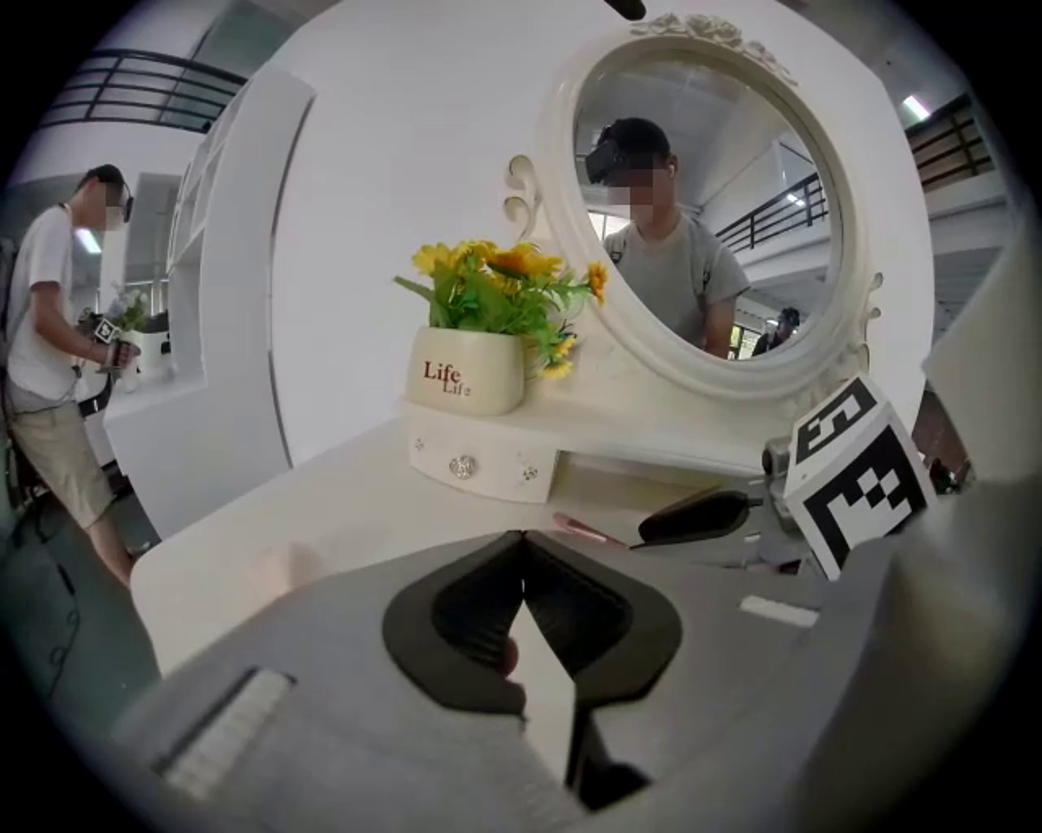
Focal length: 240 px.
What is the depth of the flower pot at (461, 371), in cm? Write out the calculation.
True size ≈ 7.2 cm
Edge pixels: (462, 411), (471, 332)
Size in pixels = √((471 - 462)² + (411 - 332)²) = 80 px
Depth = focal length × true size / size in pixels = 240 × 7.2 / 80 = 21.6 cm
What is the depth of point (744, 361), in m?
0.25
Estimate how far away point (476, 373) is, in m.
0.22
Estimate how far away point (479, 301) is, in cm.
21.0
